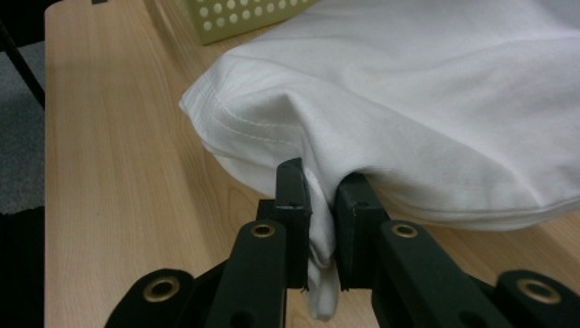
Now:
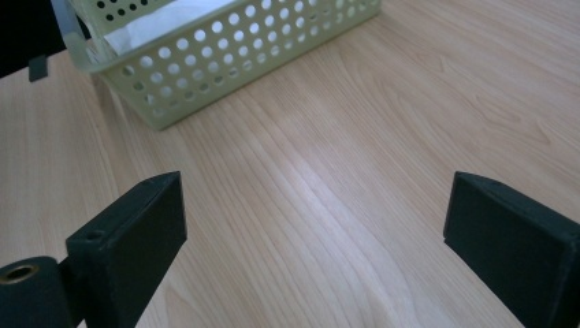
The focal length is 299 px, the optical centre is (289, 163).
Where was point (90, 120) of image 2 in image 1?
[144, 34]
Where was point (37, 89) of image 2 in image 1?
[98, 9]
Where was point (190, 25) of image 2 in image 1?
out of view
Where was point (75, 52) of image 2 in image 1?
out of view
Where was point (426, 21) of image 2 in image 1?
out of view
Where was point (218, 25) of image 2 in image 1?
out of view
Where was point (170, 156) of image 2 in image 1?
[212, 62]
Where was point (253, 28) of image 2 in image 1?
out of view
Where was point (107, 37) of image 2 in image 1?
out of view
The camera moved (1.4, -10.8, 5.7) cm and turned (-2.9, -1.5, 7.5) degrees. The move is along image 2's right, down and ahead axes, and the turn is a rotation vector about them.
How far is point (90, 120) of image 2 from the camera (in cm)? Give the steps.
Match in image 1: (144, 34)
Lens distortion: small
With the camera's turn undone = (144, 34) rotated by (2.9, 1.5, -7.5) degrees = (134, 37)
Shift in y = 37 - 120 = -83 px
Pixels from centre = 37 - 163 = -126 px
Depth = (focal length * move down - pixels from centre * move ahead) / shift = (299 * (-10.8) - (-126) * 5.7) / (-83) = (-3229.2 - (-718.2)) / (-83) = -2511 / (-83) = 30.3 cm
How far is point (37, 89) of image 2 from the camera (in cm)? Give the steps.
Match in image 1: (98, 9)
Lens distortion: small
With the camera's turn undone = (98, 9) rotated by (2.9, 1.5, -7.5) degrees = (85, 19)
Shift in y = 19 - 89 = -70 px
Pixels from centre = 19 - 163 = -144 px
Depth = (focal length * move down - pixels from centre * move ahead) / shift = (299 * (-10.8) - (-144) * 5.7) / (-70) = (-3229.2 - (-820.8)) / (-70) = -2408.4 / (-70) = 34.4 cm
